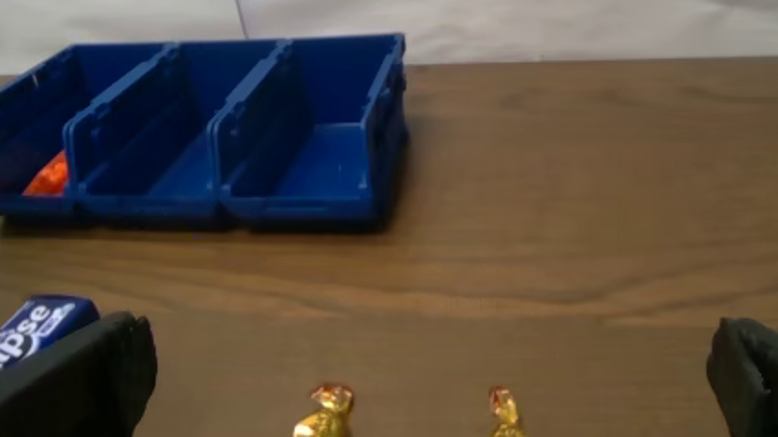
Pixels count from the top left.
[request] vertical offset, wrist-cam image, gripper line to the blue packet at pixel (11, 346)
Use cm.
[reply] Moving 16.1 cm down aligns it.
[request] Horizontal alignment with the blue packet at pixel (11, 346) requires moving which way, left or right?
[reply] Left for the blue packet at pixel (11, 346).
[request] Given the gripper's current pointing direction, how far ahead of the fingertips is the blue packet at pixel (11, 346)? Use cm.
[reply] Around 13.5 cm to go.
